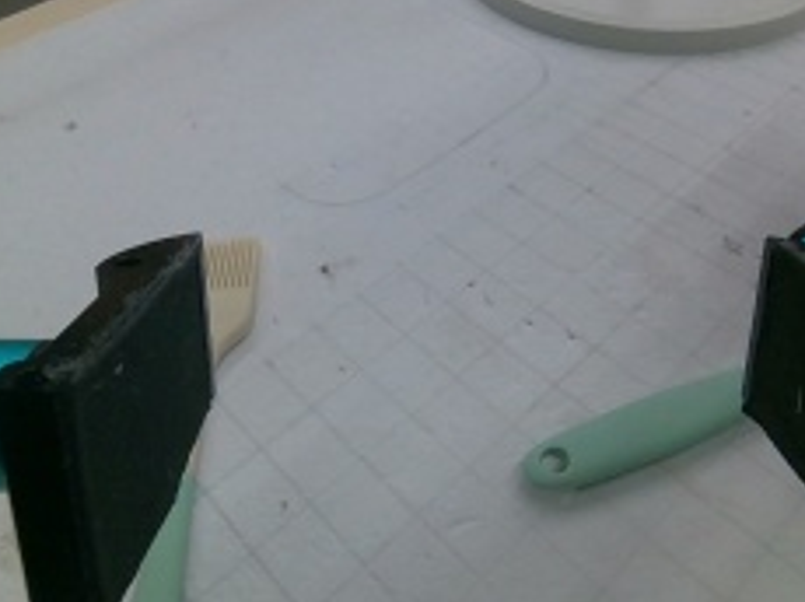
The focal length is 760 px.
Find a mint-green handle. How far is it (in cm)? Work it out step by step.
Position in the image: (680, 414)
Endpoints: (627, 408), (649, 463)
Span in pixels = √((649 − 627)² + (463 − 408)²) = 59 px
True span ≈ 1.6 cm
Distance = focal length × true span ÷ span in pixels = 760 × 1.6 ÷ 59 = 20.6 cm
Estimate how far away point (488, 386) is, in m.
0.24
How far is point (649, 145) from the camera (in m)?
0.31
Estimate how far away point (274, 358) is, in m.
0.25
